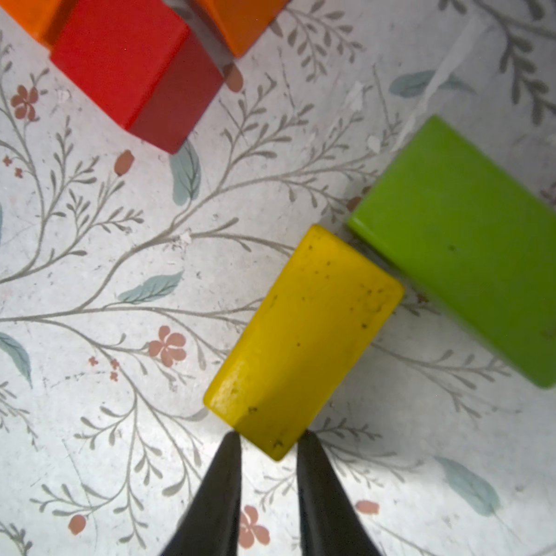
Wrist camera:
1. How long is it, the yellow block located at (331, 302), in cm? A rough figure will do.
6
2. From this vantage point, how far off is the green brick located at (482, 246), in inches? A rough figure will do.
3
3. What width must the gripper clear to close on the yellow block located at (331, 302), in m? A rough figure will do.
0.03
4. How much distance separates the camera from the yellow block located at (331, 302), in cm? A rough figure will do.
8
